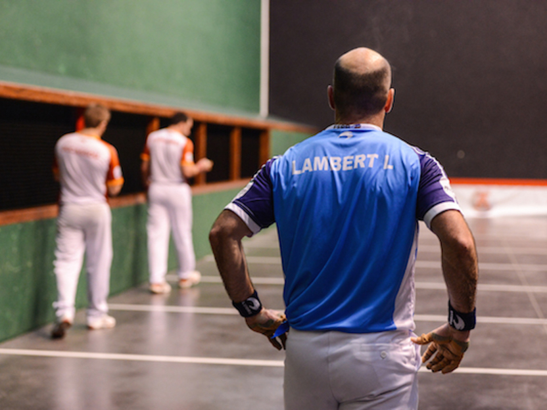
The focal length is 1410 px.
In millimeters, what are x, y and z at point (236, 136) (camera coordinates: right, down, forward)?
(-586, -1083, 22265)

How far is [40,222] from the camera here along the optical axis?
11482 millimetres

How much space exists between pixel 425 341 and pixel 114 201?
1031 cm

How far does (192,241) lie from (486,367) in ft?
31.0

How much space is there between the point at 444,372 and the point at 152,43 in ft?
54.3

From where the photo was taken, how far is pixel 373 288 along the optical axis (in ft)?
13.4

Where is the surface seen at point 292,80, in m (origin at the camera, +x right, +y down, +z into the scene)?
(0.48, -3.10, 35.13)

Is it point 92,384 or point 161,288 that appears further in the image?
point 161,288

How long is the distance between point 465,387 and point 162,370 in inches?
80.1

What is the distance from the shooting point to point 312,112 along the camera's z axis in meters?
35.3

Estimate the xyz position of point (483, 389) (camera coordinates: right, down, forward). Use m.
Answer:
(1.31, 1.15, 8.81)

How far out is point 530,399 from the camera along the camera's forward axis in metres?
8.42

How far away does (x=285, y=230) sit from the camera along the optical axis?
14.0 ft

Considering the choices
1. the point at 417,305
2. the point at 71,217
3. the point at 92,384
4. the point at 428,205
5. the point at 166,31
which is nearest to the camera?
the point at 428,205

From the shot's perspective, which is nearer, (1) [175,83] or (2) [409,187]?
(2) [409,187]

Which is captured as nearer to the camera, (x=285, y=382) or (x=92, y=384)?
(x=285, y=382)

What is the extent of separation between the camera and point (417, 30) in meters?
33.9

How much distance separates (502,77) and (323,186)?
30.2 meters

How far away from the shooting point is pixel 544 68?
33446 mm

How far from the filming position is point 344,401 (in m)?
4.10

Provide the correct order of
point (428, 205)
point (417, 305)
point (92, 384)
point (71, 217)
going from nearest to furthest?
1. point (428, 205)
2. point (92, 384)
3. point (71, 217)
4. point (417, 305)

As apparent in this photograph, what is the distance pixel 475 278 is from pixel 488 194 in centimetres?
2824

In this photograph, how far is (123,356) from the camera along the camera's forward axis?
10.1 meters
